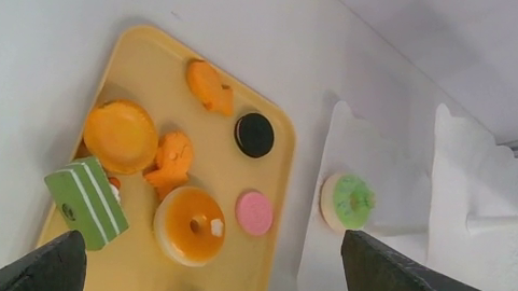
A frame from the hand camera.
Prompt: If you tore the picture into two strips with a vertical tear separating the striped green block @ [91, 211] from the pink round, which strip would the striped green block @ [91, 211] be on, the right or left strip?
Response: left

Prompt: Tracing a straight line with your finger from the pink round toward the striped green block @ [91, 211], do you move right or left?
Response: left

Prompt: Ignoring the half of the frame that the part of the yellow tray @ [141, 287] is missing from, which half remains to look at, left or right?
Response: left

